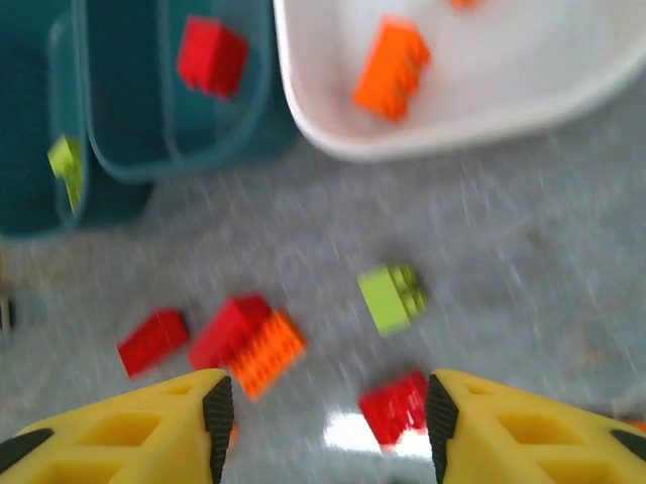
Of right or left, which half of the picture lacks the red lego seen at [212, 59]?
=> Right
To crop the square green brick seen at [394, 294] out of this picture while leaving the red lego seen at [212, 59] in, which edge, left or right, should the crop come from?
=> Right
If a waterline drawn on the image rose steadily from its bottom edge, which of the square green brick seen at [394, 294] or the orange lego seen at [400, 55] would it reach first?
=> The square green brick
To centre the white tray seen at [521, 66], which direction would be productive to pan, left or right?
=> Right
